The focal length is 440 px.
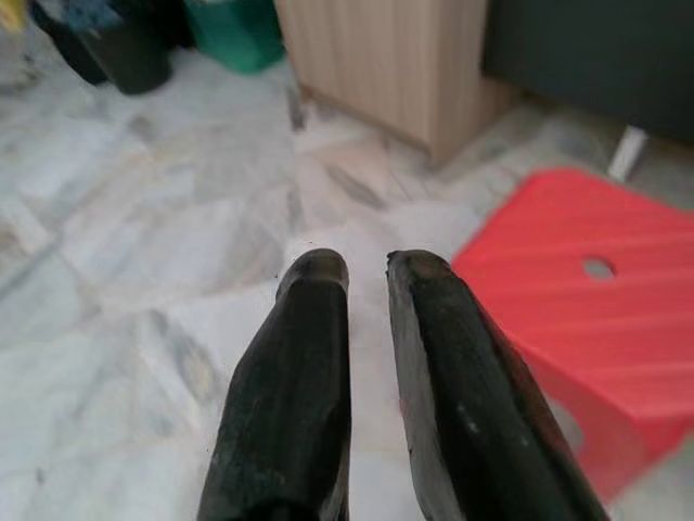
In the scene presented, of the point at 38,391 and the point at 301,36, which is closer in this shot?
the point at 38,391

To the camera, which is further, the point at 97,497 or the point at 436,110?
the point at 436,110

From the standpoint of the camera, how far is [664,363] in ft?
1.361

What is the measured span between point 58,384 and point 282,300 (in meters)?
1.169

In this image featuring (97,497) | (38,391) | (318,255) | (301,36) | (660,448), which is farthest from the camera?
(301,36)

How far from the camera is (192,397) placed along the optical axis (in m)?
0.931

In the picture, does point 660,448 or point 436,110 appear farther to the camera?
point 436,110

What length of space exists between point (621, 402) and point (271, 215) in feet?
3.123

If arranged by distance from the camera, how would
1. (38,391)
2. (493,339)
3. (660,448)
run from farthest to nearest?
(38,391), (660,448), (493,339)

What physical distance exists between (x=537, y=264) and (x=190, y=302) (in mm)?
839

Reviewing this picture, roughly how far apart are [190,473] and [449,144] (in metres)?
0.988

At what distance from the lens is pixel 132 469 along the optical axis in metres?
0.865

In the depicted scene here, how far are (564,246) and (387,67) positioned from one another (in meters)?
0.744

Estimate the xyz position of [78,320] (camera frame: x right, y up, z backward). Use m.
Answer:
(-0.672, -0.162, -1.097)

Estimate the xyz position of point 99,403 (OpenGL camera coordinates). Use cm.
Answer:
(-54.2, -32.3, -95.9)

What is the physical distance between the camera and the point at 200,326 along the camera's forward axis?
102.9 centimetres

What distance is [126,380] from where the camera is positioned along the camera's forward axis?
980mm

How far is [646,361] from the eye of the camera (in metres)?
0.417

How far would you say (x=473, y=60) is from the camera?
104.2 cm

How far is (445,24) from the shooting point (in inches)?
35.78

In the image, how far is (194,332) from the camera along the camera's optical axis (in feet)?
3.352

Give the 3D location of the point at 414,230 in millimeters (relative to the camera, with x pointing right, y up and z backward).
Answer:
(175, 64, -1100)

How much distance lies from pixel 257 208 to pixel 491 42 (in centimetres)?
72.2
